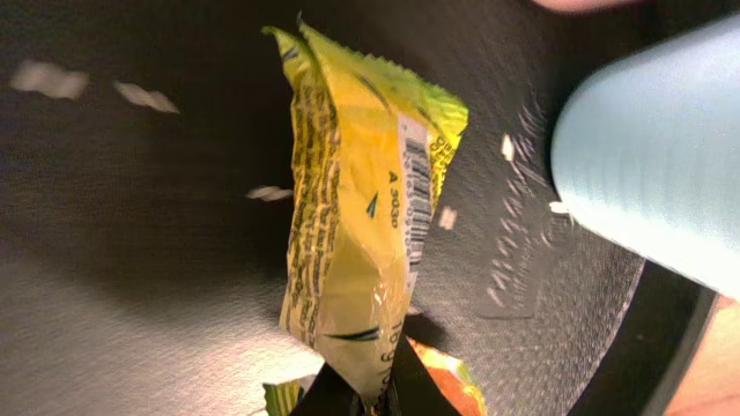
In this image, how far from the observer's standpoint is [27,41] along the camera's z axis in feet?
0.30

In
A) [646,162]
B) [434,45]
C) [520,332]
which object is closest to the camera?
[646,162]

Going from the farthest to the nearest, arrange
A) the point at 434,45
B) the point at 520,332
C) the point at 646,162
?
the point at 520,332, the point at 434,45, the point at 646,162

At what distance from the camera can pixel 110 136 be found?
0.10 metres

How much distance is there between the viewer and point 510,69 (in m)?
0.12

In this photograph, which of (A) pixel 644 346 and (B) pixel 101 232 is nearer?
(B) pixel 101 232

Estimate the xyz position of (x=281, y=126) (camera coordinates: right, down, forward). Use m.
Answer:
(-0.027, -0.024, 0.109)

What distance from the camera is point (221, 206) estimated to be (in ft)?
0.36

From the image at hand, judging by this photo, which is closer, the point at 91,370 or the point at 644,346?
the point at 91,370

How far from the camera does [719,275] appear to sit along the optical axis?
0.08m

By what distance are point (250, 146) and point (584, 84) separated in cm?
11.0

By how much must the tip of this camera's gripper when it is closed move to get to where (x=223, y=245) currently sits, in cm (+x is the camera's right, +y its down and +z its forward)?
(-4.3, -2.3, 1.6)

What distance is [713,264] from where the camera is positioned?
82 millimetres

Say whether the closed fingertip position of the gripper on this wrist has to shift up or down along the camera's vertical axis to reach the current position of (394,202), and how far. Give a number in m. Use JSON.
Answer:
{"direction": "up", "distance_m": 0.035}

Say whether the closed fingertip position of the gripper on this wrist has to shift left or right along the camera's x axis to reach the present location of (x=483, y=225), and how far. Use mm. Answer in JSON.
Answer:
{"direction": "right", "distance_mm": 39}

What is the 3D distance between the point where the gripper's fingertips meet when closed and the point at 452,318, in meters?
0.05

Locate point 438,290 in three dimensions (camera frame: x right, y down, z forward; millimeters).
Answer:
(23, 28, 130)

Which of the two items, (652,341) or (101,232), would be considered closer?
(101,232)

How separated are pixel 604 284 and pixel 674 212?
7.2 cm

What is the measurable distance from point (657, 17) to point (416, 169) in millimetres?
119

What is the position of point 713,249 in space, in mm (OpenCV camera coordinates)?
(74, 9, 80)

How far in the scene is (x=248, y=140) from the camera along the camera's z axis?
10.8cm

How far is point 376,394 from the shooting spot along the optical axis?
0.07 metres

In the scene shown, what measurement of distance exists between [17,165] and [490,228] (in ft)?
0.45

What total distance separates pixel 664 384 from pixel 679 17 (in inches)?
5.52

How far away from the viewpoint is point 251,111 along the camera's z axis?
10.7 centimetres

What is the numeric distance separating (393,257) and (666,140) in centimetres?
7.1
